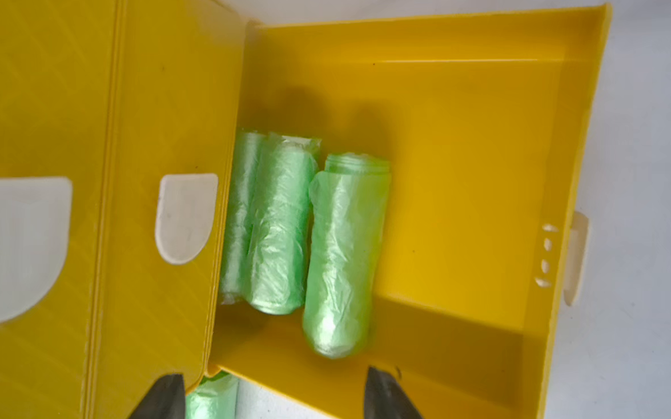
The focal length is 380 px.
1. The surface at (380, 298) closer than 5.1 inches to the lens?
No
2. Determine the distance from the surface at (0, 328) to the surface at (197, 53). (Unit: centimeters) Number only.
11.7
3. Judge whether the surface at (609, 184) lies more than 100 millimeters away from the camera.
Yes
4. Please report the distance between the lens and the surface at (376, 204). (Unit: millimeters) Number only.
213
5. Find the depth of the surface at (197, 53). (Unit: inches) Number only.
6.1
